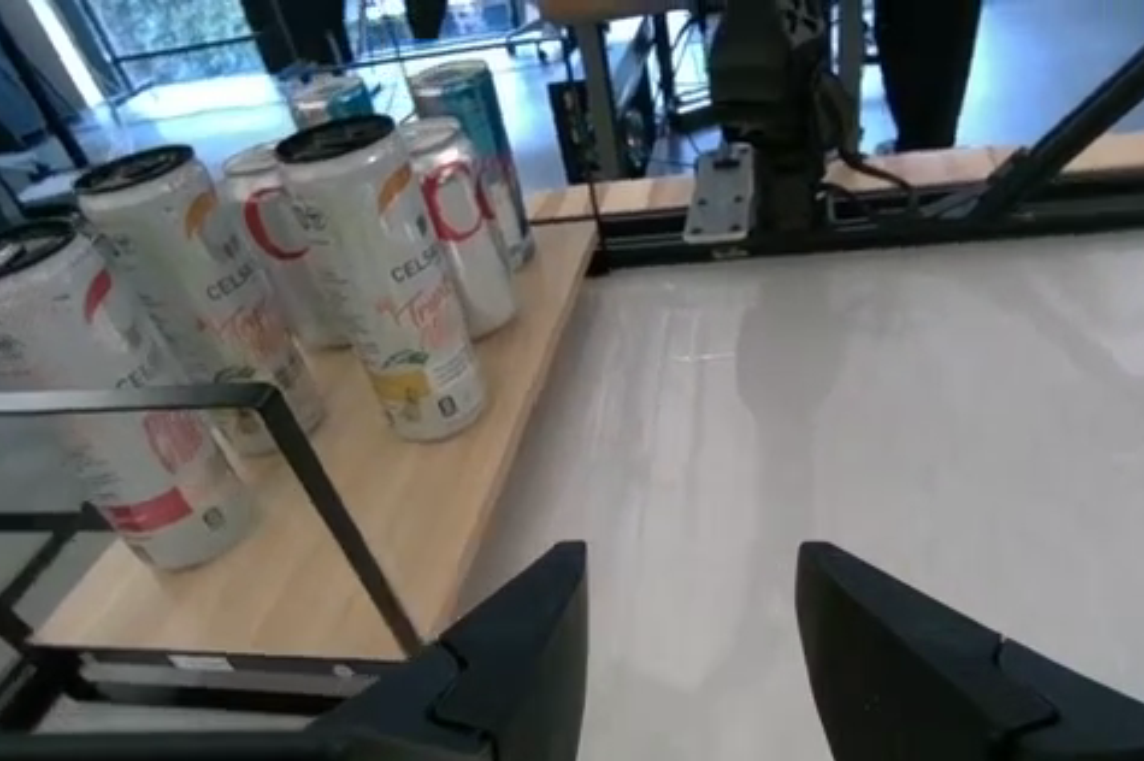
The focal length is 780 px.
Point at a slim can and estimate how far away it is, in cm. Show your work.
Location: (444, 157)
Opposite edges: (429, 118), (500, 325)
Span in the image = sqrt((500 - 429)^2 + (325 - 118)^2) = 219 px
Physical span: about 12.6 cm
Depth = focal length * physical span / span in the image = 780 * 12.6 / 219 = 44.9 cm
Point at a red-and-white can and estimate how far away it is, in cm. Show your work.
Location: (256, 193)
Opposite edges: (242, 153), (318, 348)
Span in the image = sqrt((318 - 242)^2 + (348 - 153)^2) = 209 px
Physical span: about 12.3 cm
Depth = focal length * physical span / span in the image = 780 * 12.3 / 209 = 45.9 cm
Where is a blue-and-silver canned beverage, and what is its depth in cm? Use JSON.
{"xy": [453, 85], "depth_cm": 47.5}
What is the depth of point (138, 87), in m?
3.821
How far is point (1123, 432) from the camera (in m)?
0.397
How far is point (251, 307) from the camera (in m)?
0.385
